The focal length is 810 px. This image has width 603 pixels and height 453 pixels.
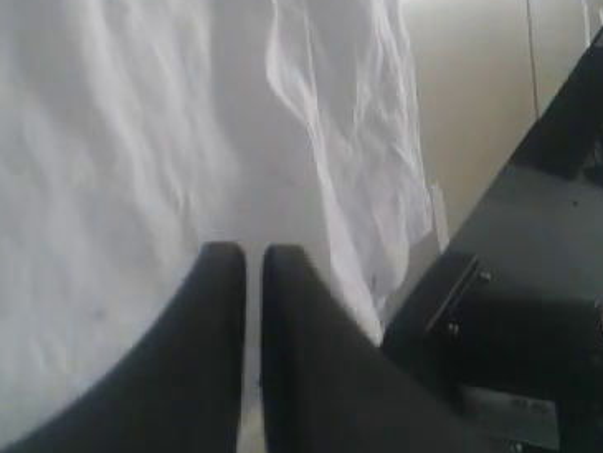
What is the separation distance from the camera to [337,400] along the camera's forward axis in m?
0.075

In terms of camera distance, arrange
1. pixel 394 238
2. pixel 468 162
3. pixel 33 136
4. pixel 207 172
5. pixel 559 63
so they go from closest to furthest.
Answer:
1. pixel 33 136
2. pixel 207 172
3. pixel 394 238
4. pixel 468 162
5. pixel 559 63

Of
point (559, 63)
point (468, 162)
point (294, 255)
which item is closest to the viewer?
point (294, 255)

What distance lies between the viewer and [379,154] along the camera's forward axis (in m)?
0.481

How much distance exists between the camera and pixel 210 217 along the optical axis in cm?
34.6

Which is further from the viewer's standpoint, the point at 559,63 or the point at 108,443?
the point at 559,63

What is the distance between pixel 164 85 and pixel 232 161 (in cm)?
5.5

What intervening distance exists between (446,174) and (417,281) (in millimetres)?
87

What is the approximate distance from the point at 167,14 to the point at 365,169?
18.6cm

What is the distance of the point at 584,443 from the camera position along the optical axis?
1.702 feet

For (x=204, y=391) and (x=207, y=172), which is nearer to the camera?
(x=204, y=391)

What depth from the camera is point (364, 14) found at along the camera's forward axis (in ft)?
1.489

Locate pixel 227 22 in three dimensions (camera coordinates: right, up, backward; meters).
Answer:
(-0.032, 0.088, -0.344)

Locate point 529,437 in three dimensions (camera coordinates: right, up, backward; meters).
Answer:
(0.142, -0.129, -0.538)

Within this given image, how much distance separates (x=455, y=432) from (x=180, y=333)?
32 mm

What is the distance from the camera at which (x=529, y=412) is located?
0.527 m

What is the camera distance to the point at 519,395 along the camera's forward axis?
0.525 metres

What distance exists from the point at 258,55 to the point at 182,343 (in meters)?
0.294

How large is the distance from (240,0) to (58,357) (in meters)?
0.170

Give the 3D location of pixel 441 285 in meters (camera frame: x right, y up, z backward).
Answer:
(0.094, -0.039, -0.562)

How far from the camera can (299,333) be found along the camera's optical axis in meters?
0.088

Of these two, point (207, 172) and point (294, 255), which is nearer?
point (294, 255)

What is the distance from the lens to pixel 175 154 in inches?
12.74
